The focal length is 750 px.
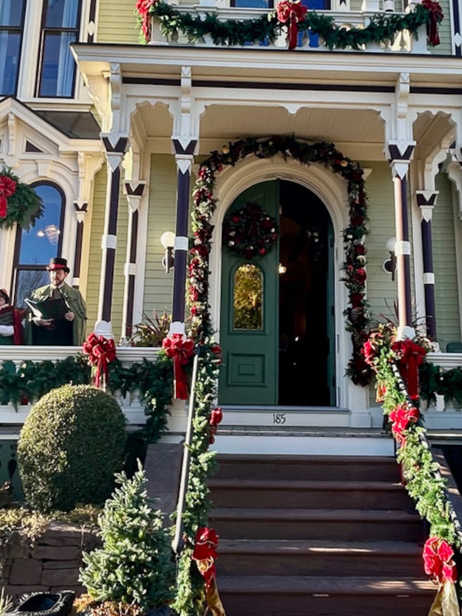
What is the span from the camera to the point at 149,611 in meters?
4.60

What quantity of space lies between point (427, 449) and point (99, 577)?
11.1 ft

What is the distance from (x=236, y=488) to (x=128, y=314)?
3.69 m

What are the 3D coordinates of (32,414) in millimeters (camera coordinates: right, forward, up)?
(-1840, 7145, -969)

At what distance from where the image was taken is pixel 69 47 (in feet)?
35.7

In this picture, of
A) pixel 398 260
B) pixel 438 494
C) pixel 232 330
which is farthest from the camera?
pixel 232 330

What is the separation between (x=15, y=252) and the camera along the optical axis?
1123 cm

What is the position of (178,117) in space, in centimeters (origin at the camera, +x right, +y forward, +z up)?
(-66, 932, 240)

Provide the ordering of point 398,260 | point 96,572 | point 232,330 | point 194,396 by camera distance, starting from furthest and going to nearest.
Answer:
point 232,330
point 398,260
point 194,396
point 96,572

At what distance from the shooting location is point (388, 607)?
6.06 meters

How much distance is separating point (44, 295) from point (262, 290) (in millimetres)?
3258

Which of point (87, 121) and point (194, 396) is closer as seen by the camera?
point (194, 396)

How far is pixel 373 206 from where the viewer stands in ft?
36.8

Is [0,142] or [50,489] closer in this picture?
[50,489]

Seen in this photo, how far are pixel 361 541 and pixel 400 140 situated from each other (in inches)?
194

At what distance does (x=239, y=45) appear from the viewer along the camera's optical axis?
9386 millimetres

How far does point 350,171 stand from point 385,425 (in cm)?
412

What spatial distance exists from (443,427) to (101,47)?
19.6ft

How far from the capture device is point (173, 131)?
943 centimetres

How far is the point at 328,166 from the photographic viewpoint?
1092 centimetres

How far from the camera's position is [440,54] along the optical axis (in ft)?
30.5

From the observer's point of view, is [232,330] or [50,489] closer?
[50,489]

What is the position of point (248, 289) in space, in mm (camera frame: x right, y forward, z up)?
(254, 11000, 282)
